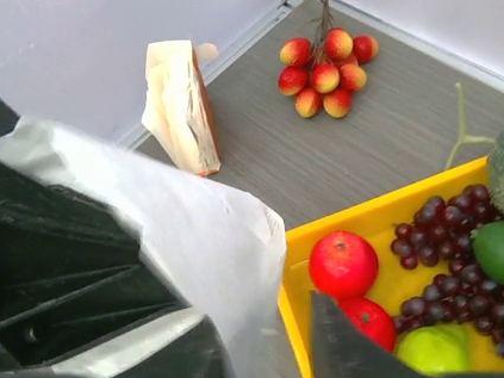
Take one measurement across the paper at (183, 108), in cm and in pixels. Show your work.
Actual size: about 7.9 cm
Edges: (144, 109), (208, 108)
Apparent size = sqrt((208 - 144)^2 + (109 - 108)^2) = 64 px
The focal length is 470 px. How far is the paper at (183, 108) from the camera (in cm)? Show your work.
Depth = focal length * actual size / apparent size = 470 * 7.9 / 64 = 58.0 cm
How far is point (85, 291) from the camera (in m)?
0.146
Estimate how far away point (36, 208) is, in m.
0.126
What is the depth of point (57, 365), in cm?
15.1
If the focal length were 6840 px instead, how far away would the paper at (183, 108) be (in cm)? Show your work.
Depth = focal length * actual size / apparent size = 6840 * 7.9 / 64 = 844.3 cm
